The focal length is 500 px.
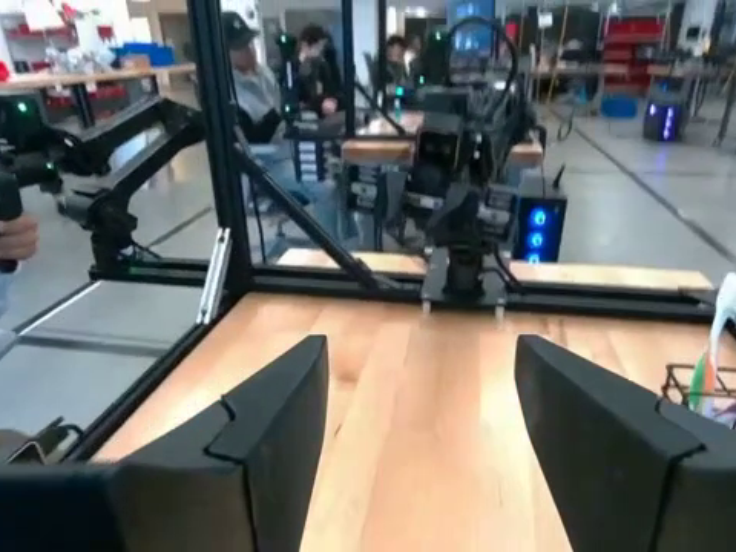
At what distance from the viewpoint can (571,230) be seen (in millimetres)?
3264

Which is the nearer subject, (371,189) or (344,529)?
(344,529)

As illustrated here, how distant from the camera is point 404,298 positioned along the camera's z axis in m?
0.759

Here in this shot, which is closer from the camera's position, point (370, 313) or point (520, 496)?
point (520, 496)

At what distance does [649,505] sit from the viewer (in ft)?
0.204

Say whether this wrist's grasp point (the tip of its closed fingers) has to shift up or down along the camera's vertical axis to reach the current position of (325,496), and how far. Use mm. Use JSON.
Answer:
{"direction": "down", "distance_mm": 176}

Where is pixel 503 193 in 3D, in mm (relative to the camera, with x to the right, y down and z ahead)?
(141, -85, 510)

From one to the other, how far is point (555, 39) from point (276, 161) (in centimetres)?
457.2

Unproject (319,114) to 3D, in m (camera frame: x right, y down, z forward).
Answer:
(-0.210, -0.713, 2.186)

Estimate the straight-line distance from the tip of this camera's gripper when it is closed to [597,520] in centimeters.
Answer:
4.5

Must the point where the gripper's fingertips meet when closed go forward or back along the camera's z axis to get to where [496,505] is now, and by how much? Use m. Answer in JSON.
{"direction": "forward", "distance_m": 0.316}

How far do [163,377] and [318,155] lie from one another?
163.2 cm

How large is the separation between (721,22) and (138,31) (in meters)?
5.583

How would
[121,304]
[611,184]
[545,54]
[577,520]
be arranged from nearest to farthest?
[577,520], [121,304], [611,184], [545,54]

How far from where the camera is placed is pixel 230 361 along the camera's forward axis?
2.087 feet

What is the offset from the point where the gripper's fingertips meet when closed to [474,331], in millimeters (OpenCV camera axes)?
(134, 59, 574)

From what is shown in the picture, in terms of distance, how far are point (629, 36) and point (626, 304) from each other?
5.633 m

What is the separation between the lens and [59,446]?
523 mm

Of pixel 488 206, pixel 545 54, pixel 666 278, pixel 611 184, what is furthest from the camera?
pixel 545 54

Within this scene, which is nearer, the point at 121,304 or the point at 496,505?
the point at 496,505

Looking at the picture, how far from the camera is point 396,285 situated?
2.504 feet

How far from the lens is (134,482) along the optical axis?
0.036 m

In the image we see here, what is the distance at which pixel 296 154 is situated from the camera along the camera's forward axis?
2.129 m

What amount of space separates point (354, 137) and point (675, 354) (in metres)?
1.720

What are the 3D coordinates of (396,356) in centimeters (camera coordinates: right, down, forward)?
(3.7, 10.2, 63.5)

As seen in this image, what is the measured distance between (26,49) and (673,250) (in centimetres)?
497.3

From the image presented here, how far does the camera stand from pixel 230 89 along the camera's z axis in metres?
0.713
